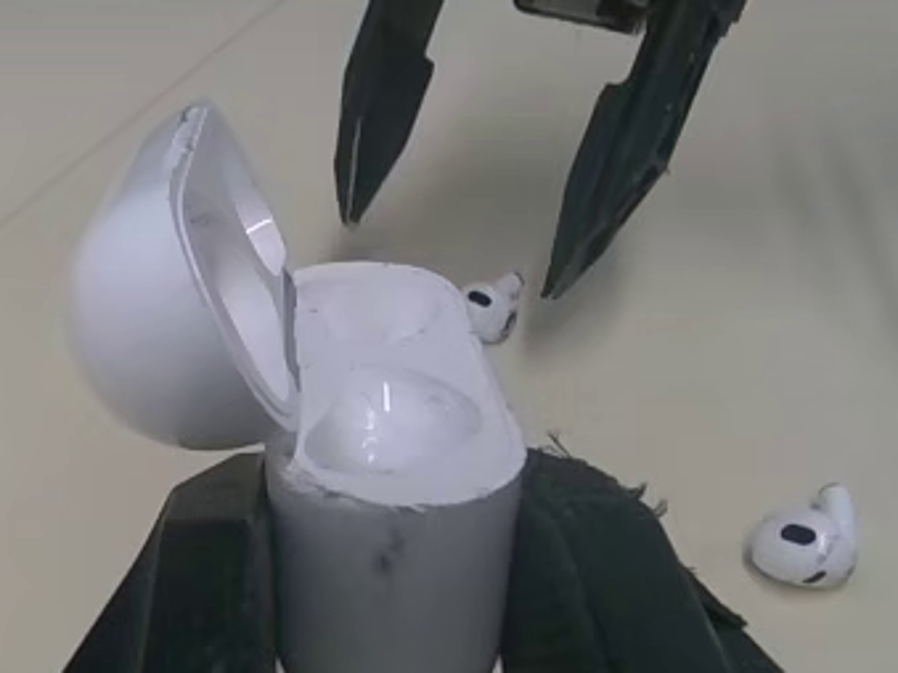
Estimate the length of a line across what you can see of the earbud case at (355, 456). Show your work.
Physical span ≈ 5.3 cm
Opposite edges: (144, 144), (494, 662)
Span in pixels = √((494 − 144)² + (662 − 144)²) = 625 px
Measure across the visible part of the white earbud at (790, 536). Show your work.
Physical span ≈ 1.9 cm
Opposite edges: (753, 536), (856, 536)
Span in pixels = 856 − 753 = 103 px
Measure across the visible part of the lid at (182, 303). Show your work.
Physical span ≈ 2.9 cm
Opposite edges: (172, 119), (190, 447)
Span in pixels = √((190 − 172)² + (447 − 119)²) = 328 px
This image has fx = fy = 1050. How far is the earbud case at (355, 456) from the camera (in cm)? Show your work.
Distance = focal length × physical span / span in pixels = 1050 × 5.3 / 625 = 8.9 cm
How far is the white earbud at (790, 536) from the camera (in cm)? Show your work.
Distance = focal length × physical span / span in pixels = 1050 × 1.9 / 103 = 19.4 cm
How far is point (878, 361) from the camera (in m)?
0.25
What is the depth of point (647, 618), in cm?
6.7
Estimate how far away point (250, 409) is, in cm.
8.3
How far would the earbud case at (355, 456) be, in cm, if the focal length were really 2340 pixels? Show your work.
Distance = focal length × physical span / span in pixels = 2340 × 5.3 / 625 = 19.8 cm
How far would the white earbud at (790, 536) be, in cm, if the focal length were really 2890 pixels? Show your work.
Distance = focal length × physical span / span in pixels = 2890 × 1.9 / 103 = 53.3 cm
